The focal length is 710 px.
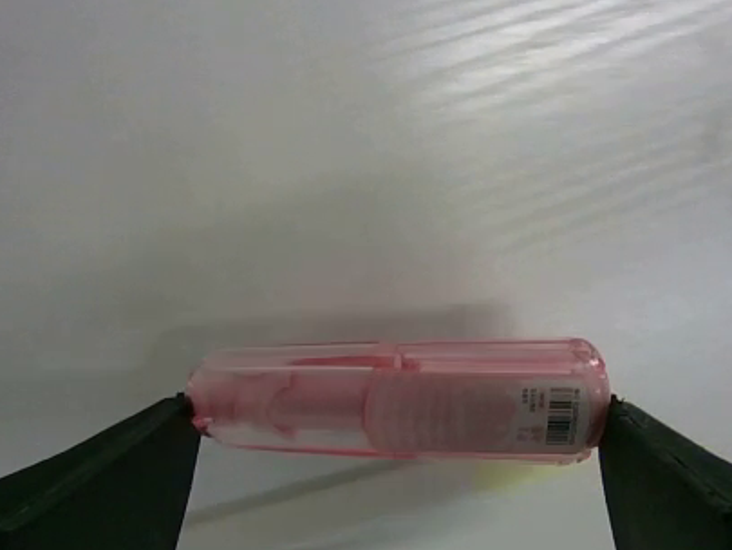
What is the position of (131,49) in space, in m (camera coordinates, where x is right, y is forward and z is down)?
(-0.046, 0.147, -0.044)

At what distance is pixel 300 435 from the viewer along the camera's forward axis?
141mm

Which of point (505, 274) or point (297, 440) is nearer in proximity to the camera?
point (297, 440)

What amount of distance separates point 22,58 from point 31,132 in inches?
0.55

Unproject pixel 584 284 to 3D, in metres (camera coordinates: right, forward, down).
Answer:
(0.054, 0.170, 0.002)

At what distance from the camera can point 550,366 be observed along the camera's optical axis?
0.135 m

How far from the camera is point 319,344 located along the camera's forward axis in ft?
0.550

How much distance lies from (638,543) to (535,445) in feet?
0.089

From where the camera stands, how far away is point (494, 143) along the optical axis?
158mm

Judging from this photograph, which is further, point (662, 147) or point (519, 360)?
point (662, 147)

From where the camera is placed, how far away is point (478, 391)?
0.134 m

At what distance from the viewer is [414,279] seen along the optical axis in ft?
0.543

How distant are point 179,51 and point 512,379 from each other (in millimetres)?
92

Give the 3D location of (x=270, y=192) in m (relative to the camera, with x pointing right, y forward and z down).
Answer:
(-0.020, 0.157, -0.017)

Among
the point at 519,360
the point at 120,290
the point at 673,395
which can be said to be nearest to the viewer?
the point at 519,360

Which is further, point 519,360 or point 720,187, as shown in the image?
point 720,187

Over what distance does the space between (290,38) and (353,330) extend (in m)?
0.065

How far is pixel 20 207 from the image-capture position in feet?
0.502

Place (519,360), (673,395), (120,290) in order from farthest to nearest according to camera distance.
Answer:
(673,395) > (120,290) > (519,360)

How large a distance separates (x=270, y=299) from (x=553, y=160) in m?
0.072

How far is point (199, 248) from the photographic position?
0.521 feet

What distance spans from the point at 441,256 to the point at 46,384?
0.094 m

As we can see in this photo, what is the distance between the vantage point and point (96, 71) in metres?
0.147
